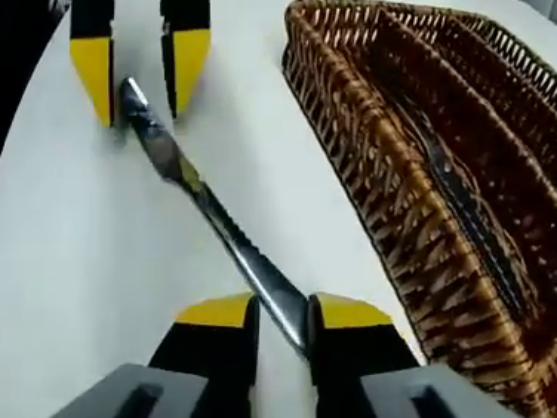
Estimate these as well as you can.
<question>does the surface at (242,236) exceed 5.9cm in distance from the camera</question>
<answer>yes</answer>
